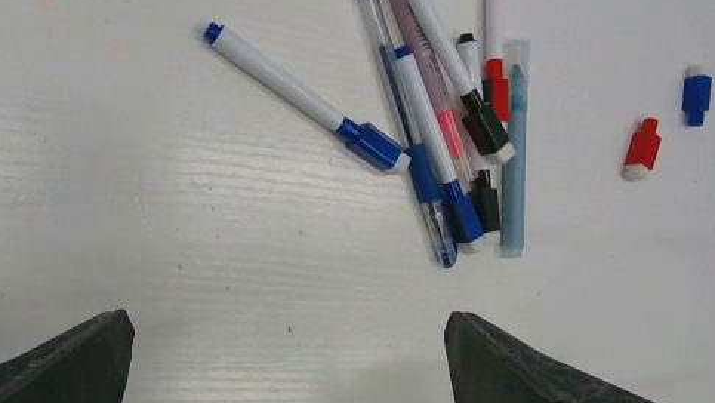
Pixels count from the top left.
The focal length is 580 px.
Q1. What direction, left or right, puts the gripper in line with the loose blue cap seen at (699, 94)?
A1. right

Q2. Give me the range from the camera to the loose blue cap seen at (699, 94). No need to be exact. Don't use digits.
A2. thirty-eight centimetres

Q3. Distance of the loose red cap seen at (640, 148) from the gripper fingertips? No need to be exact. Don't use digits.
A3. thirty-one centimetres

